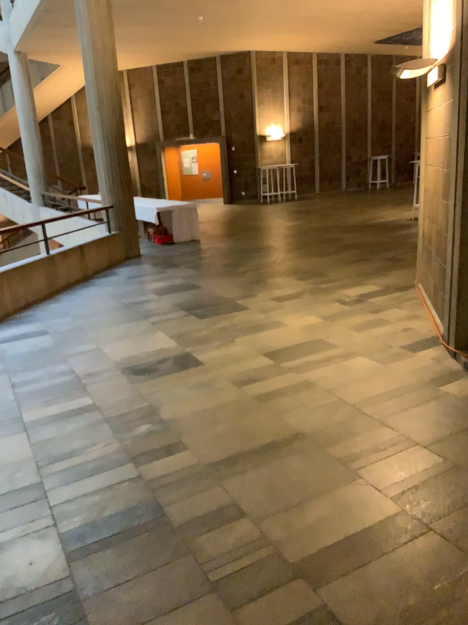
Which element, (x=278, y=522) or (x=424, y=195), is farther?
(x=424, y=195)

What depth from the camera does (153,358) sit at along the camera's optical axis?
4254 mm

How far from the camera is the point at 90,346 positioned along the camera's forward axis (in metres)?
4.66

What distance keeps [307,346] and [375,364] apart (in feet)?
2.07

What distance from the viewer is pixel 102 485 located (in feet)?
8.59

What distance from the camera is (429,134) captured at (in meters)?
4.55

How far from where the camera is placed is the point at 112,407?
11.3 feet

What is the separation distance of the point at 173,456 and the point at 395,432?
1.24 metres

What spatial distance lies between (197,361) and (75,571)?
2185mm

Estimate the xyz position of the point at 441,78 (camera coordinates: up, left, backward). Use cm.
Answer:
(175, -161, -403)

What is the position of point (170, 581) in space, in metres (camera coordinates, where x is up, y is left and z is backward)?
(-1.05, 0.24, -2.00)

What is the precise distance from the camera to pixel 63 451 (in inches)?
116

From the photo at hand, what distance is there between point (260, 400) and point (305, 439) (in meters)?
0.57

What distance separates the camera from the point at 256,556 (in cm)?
208

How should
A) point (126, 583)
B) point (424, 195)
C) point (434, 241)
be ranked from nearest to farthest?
point (126, 583) → point (434, 241) → point (424, 195)

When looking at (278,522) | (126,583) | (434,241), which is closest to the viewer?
(126,583)

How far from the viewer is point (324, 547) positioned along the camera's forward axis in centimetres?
210

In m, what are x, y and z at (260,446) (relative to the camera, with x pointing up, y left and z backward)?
(-0.78, -0.15, -2.88)

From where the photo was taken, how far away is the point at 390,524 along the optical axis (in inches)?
86.6

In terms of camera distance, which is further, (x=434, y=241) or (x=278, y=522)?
(x=434, y=241)

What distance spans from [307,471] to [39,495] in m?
1.33

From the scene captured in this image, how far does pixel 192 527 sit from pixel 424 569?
3.11 ft

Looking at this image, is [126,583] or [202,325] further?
[202,325]
